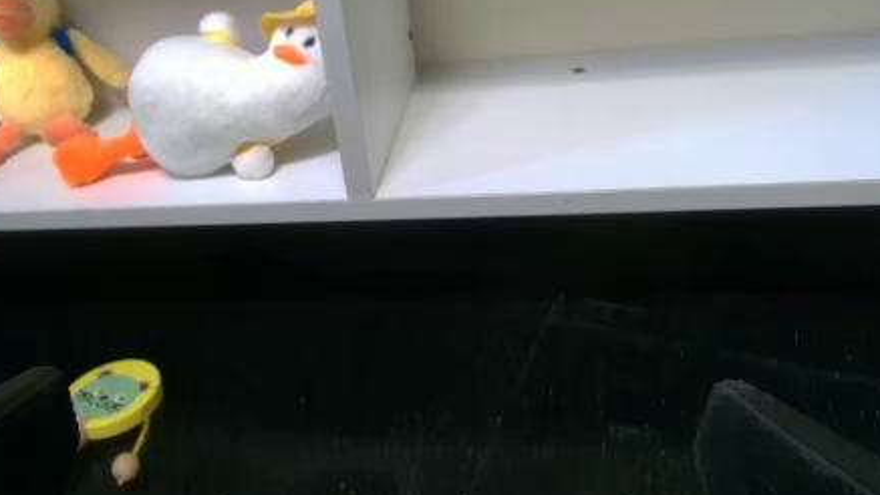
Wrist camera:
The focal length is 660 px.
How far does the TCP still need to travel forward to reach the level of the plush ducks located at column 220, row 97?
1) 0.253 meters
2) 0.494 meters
1

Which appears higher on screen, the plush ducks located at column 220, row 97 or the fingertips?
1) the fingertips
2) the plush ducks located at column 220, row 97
2

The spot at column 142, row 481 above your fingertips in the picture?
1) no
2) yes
1

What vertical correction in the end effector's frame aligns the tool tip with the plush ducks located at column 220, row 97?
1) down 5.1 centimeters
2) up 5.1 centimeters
1

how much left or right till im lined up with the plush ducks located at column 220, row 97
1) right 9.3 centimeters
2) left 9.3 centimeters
2

